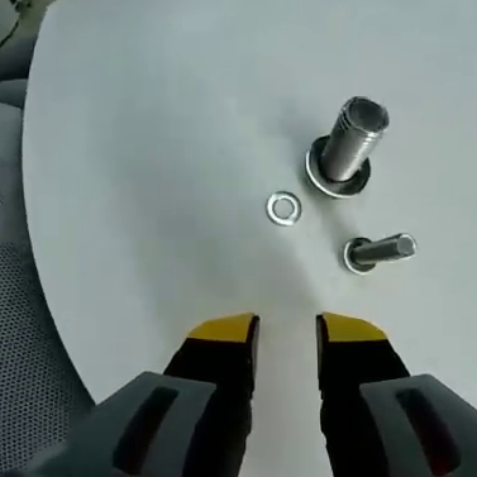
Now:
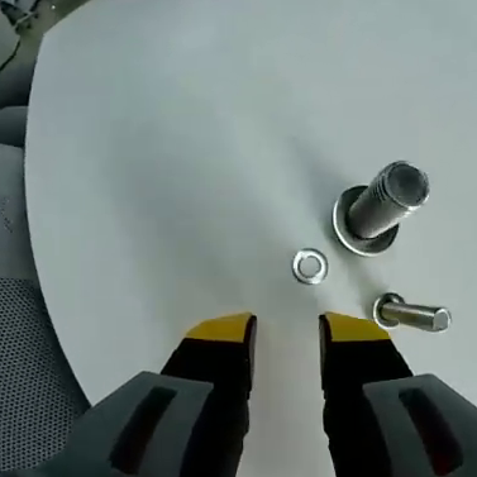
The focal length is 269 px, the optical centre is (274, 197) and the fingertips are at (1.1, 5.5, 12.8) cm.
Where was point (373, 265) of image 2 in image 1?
[347, 210]
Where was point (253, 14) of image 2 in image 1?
out of view
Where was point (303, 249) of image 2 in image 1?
[277, 192]
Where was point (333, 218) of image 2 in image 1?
[306, 162]
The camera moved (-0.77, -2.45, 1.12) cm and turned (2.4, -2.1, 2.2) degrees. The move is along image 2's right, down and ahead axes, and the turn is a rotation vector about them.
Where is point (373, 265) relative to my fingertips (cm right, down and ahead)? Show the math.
In image 1: (347, 210)
Lens distortion: too large to triangulate
Depth ≈ 14.0 cm
Right of the camera ≈ 5.5 cm
Down from the camera ≈ 3.8 cm
From the fingertips = (right, down, depth) - fingertips = (5.5, 3.8, 14.0) - (1.1, 5.5, 12.8) = (4.4, -1.7, 1.2) cm
Between the fingers? maybe
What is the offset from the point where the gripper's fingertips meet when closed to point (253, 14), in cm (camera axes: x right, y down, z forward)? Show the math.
In image 1: out of view, so can't triangulate
Depth ≈ 21.1 cm
Right of the camera ≈ -2.0 cm
Down from the camera ≈ -17.4 cm
From the fingertips = (right, down, depth) - fingertips = (-2.0, -17.4, 21.1) - (1.1, 5.5, 12.8) = (-3.1, -22.9, 8.3) cm
Between the fingers? no
